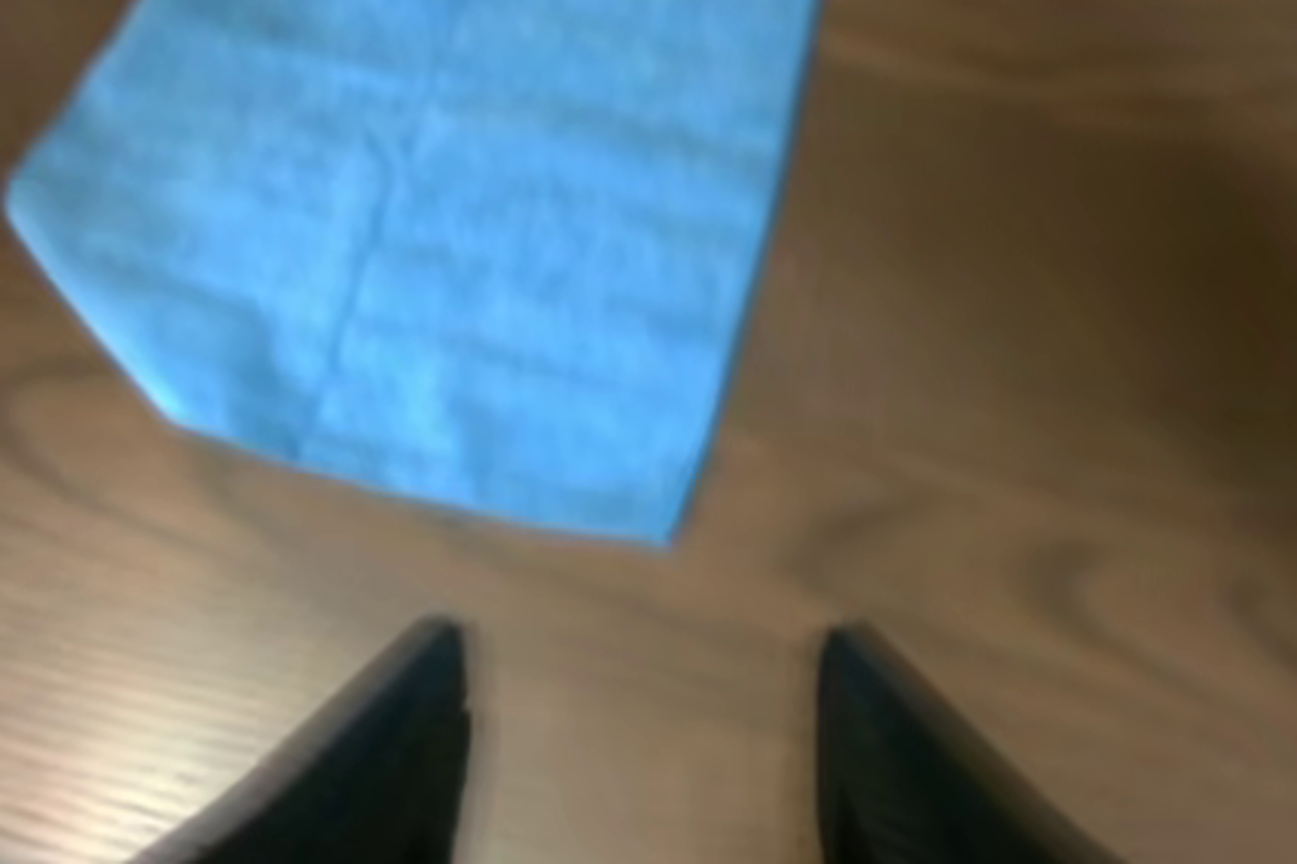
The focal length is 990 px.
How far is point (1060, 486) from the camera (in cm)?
39.3
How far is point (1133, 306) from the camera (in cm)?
41.1
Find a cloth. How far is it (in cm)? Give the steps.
Pixel: (392, 187)
Opposite edges: (95, 64), (765, 241)
Size in the image = sqrt((765 - 95)^2 + (241 - 64)^2) = 693 px
Physical size ≈ 29.8 cm
Depth = focal length * physical size / size in the image = 990 * 29.8 / 693 = 42.6 cm
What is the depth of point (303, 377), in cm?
39.4
